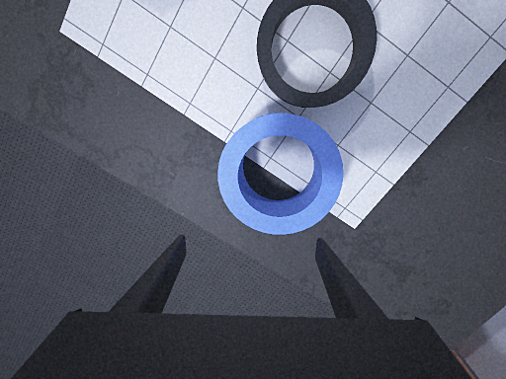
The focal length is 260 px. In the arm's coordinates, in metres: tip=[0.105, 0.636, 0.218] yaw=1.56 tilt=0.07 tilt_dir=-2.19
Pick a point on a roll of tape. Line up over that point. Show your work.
Roll of tape: pixel (293, 207)
Spot straight below the gripper: (260, 184)
Gap right in the picture ≈ 0.034 m
Gap up in the picture ≈ -0.014 m
Picture right, in the arm's axes = (cos(yaw), sin(yaw)) = (cos(1.56), sin(1.56)) = (0.011, 1.000)
Picture up, in the arm's axes = (-sin(yaw), cos(yaw)) = (-1.000, 0.011)
Move = gap right · picture right + gap up · picture up = 0.034 · (0.011, 1.000) + (-0.014) · (-1.000, 0.011) = (0.014, 0.034) m
New position = tip + move = (0.105, 0.636) + (0.014, 0.034) = (0.119, 0.670) m
Distance to move = √(0.014² + 0.034²) = 0.037 m
Lined up before the move (within 0.02 m)? 0.037 ≥ 0.02, so no
